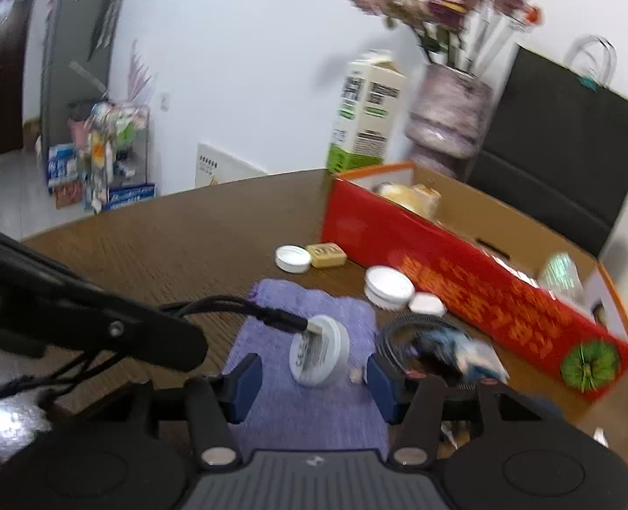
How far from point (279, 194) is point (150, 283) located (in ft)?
0.768

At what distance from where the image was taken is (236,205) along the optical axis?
370 millimetres

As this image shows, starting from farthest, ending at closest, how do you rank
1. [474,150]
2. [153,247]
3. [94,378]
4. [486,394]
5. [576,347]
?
[474,150]
[153,247]
[576,347]
[94,378]
[486,394]

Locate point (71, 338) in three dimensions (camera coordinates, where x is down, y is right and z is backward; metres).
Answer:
(0.022, -0.068, -0.070)

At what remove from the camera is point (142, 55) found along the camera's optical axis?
4.392 feet

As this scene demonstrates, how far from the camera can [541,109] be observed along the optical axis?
0.366m

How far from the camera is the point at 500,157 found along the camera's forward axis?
17.00 inches

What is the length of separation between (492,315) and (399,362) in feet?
0.349

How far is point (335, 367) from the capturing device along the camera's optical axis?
15.7cm

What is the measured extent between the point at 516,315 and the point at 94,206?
1988mm

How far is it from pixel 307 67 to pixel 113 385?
832 mm

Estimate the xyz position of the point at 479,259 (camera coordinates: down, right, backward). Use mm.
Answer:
(1, 129, -231)

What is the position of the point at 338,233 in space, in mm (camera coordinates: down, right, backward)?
(-20, 23, -307)

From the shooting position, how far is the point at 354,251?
0.303 meters

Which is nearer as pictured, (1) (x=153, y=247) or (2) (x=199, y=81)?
(1) (x=153, y=247)

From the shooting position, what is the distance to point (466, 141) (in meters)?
0.471

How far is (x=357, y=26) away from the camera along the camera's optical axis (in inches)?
24.67

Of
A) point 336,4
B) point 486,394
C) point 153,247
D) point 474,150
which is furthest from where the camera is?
point 336,4

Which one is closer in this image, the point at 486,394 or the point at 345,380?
the point at 486,394

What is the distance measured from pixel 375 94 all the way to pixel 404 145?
0.648ft

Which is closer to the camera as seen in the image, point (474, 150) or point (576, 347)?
point (576, 347)

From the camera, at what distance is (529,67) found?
14.03 inches

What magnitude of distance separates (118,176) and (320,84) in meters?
1.263
